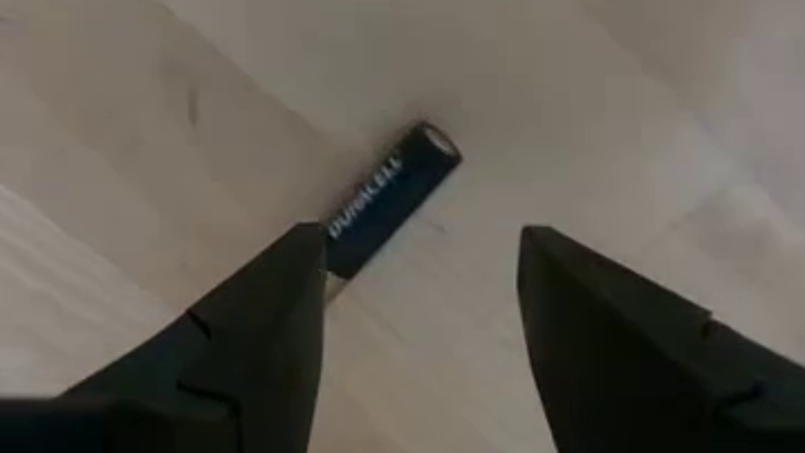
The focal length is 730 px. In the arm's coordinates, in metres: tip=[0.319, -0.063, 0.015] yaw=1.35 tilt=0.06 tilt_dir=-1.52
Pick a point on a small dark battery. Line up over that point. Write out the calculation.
Small dark battery: pixel (389, 191)
Going straight down, the gripper lands at: (425, 187)
Gap right in the picture ≈ -0.007 m
Gap up in the picture ≈ -0.001 m
Picture right, in the arm's axes = (cos(yaw), sin(yaw)) = (cos(1.35), sin(1.35)) = (0.219, 0.976)
Picture up, in the arm's axes = (-sin(yaw), cos(yaw)) = (-0.976, 0.219)
Move = gap right × picture right + gap up × picture up = -0.007 × (0.219, 0.976) + (-0.001) × (-0.976, 0.219) = (-0.001, -0.007) m
New position = tip + move = (0.319, -0.063) + (-0.001, -0.007) = (0.318, -0.070) m
Length of the move = √((-0.001)² + (-0.007)²) = 0.007 m
Already lined up (within 0.02 m)? 0.007 < 0.02, so yes
